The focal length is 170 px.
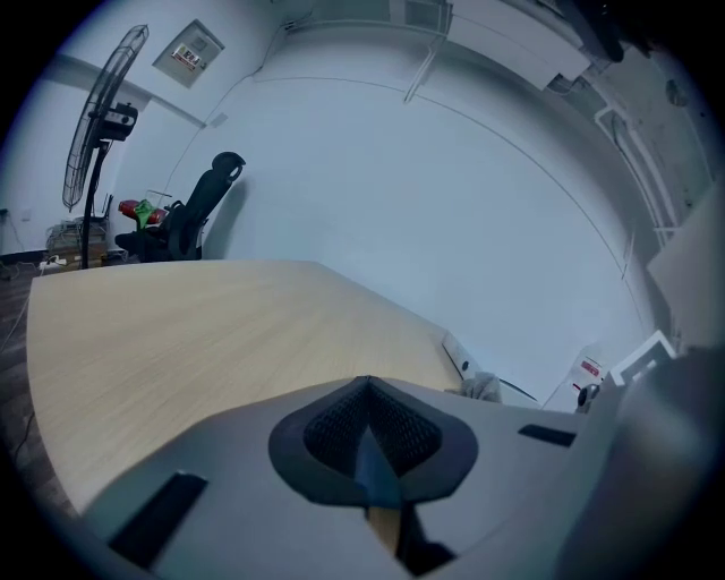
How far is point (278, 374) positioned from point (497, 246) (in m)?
1.136

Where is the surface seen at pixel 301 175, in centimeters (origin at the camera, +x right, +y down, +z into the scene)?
(-40.2, -73.3, 92.8)

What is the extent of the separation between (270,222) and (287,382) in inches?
44.33

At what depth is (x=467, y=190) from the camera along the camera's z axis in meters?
0.819

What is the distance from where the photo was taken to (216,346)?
0.160m

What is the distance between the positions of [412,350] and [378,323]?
0.418ft

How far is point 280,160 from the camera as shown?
0.931 metres

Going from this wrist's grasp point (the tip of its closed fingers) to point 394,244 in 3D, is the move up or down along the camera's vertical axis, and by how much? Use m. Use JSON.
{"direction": "up", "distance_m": 0.306}

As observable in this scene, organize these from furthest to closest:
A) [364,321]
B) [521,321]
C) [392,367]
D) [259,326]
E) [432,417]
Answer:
[521,321], [364,321], [392,367], [259,326], [432,417]

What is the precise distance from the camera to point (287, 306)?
333 mm

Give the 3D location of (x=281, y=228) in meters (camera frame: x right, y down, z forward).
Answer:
(-0.532, -0.396, 0.989)

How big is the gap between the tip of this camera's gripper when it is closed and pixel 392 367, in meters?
0.223

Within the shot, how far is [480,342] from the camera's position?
34.83 inches

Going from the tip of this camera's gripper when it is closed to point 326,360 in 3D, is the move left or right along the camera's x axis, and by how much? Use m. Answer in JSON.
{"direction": "left", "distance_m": 0.066}

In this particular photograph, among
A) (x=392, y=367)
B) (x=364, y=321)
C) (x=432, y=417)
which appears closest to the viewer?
(x=432, y=417)

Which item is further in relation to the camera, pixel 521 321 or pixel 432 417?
pixel 521 321

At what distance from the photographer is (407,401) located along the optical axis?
7.5 cm

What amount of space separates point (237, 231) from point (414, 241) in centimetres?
121.5

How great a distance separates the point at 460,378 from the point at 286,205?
4.014ft

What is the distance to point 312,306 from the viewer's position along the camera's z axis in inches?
15.45

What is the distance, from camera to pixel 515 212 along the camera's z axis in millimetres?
788

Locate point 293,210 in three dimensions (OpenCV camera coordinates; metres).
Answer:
(-0.444, -0.501, 0.964)

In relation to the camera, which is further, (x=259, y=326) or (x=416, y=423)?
(x=259, y=326)

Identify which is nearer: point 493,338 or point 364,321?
point 364,321

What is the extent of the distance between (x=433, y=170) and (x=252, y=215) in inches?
47.42

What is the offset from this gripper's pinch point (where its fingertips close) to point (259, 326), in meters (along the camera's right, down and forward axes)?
(-0.169, 0.002, 0.125)

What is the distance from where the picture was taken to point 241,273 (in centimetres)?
35.7
